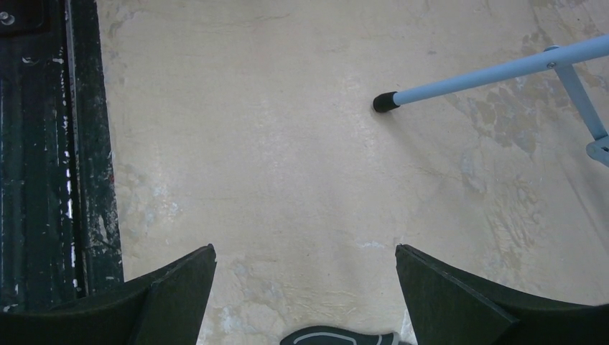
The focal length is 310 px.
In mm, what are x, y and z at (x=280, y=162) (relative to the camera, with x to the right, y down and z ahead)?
(-30, -14, 321)

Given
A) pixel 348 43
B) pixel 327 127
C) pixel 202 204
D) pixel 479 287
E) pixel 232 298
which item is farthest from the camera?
pixel 348 43

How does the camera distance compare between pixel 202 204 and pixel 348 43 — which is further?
pixel 348 43

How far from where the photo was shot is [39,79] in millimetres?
329

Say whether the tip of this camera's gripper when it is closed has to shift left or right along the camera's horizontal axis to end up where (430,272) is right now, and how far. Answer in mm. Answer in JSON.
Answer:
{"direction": "right", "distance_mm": 43}

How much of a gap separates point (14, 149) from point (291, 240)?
288 millimetres

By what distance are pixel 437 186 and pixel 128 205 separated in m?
0.311

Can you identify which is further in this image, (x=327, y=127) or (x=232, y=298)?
(x=327, y=127)

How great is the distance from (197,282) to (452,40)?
0.392 meters

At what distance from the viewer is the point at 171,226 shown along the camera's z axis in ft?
0.983

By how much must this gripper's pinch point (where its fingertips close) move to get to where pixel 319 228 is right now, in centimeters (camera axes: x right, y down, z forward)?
(1.2, 1.5, 16.0)

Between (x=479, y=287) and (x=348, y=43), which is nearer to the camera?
(x=479, y=287)

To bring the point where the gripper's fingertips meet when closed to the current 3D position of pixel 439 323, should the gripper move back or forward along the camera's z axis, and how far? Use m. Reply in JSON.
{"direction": "back", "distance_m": 0.048}

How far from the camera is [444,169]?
32.9 cm

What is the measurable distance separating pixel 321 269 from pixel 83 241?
228mm

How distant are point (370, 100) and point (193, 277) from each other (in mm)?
283

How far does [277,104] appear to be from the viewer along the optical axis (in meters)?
0.339

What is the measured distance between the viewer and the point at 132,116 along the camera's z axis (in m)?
0.328

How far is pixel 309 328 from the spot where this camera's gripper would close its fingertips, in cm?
16.6

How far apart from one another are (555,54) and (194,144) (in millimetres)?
315

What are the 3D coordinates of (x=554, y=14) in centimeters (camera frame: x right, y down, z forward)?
(31.2, -20.7, 39.4)

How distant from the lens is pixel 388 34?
0.371 m

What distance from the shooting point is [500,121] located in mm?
348

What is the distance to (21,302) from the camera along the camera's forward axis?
0.888ft

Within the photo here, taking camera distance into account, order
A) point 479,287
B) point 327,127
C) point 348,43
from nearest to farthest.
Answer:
point 479,287
point 327,127
point 348,43

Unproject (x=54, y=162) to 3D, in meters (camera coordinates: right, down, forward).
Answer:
(-0.255, -0.013, 0.307)

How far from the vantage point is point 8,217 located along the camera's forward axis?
11.33 inches
